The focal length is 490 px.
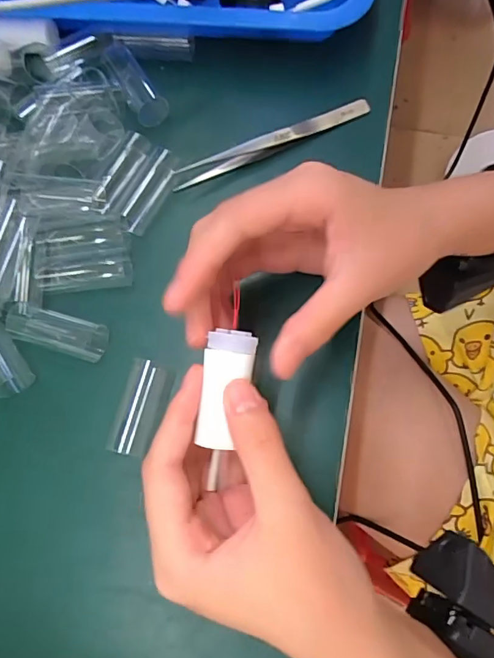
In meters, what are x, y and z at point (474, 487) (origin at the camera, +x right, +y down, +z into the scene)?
(0.184, 0.129, 0.381)

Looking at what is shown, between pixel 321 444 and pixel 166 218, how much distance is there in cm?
15.9

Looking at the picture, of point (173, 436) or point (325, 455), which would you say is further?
point (325, 455)

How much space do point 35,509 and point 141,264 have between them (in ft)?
0.47

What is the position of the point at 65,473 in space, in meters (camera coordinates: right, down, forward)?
(-0.093, 0.075, 0.251)

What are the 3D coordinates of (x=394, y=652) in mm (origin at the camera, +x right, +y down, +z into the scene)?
(56, 124, 178)

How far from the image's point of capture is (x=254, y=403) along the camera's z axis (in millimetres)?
187

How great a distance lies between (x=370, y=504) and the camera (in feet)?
1.32

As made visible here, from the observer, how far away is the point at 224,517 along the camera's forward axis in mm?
211

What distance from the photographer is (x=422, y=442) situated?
39.5cm

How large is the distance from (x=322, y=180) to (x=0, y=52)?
0.24 m

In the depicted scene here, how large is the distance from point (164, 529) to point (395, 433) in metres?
0.27

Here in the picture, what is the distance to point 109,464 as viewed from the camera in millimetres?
250

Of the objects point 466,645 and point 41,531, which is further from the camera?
point 41,531

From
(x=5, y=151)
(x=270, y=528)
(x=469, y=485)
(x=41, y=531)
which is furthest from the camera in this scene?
(x=469, y=485)

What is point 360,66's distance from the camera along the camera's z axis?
316 millimetres

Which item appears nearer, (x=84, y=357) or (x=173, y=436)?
(x=173, y=436)

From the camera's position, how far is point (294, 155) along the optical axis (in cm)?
30.4

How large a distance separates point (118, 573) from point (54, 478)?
5.8 centimetres

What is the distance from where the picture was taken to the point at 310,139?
30.3 cm

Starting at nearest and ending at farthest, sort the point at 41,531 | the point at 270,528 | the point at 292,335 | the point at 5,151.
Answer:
the point at 270,528, the point at 292,335, the point at 41,531, the point at 5,151

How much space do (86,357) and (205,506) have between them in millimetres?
108

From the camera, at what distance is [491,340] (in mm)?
441
